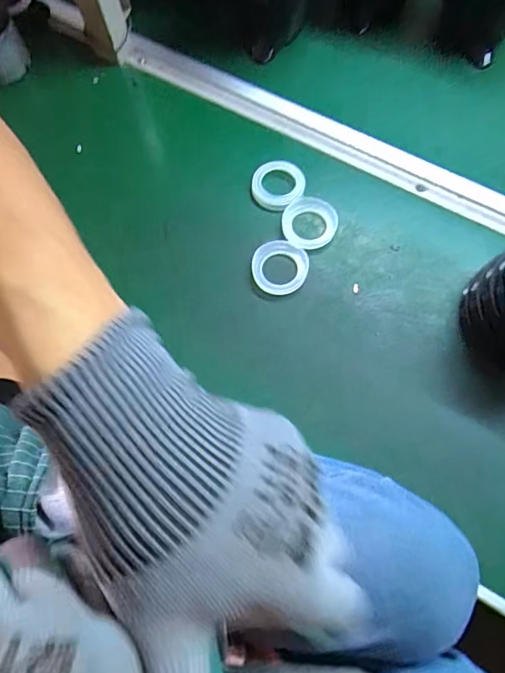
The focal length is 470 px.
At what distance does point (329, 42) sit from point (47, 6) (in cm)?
37.2

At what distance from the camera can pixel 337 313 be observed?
47.1 centimetres

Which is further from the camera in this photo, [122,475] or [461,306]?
[461,306]

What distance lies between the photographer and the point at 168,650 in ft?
0.50

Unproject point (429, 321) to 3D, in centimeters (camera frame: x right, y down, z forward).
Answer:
(17.7, -1.5, 46.6)

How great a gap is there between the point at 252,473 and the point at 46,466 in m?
0.24

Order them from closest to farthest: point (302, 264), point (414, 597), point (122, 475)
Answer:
point (122, 475) → point (414, 597) → point (302, 264)

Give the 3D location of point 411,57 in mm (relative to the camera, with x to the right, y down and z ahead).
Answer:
(212, -372, 622)

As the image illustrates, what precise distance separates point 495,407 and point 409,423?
8.6 cm

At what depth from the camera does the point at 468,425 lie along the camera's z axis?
1.427ft

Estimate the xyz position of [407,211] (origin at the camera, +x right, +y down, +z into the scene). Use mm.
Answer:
(169, -137, 510)

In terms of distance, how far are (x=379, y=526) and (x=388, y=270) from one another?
28.4cm

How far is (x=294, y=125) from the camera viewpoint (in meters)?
0.56

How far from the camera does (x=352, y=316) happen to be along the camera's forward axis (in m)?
0.47

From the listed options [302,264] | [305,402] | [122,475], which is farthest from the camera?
[302,264]

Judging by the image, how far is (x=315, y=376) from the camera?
444 millimetres

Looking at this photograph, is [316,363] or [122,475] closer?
[122,475]

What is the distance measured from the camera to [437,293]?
47.3 cm

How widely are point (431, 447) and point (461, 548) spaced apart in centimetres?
14.6

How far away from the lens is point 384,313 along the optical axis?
47.1cm

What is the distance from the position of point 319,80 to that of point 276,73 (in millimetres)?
62

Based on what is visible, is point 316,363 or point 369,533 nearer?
point 369,533

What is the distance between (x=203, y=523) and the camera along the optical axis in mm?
154
